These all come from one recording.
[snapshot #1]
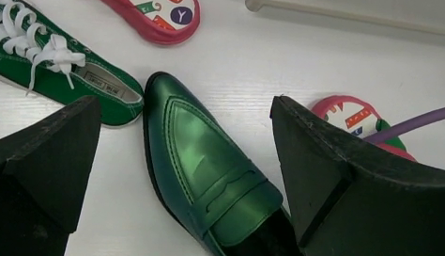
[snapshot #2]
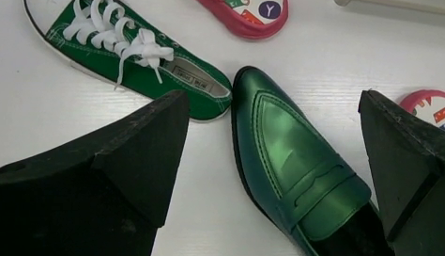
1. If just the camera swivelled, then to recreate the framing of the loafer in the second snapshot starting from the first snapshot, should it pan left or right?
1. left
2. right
1
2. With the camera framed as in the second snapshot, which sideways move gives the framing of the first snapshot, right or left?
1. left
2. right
2
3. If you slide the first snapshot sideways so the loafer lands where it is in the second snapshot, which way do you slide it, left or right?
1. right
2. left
1
